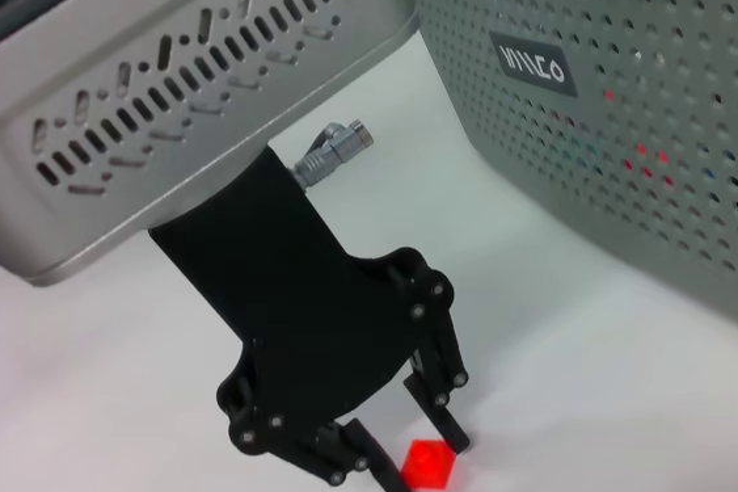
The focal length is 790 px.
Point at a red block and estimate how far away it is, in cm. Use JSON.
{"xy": [429, 463], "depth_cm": 30.1}
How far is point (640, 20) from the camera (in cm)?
23.8
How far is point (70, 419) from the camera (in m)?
0.430
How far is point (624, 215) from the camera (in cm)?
32.3
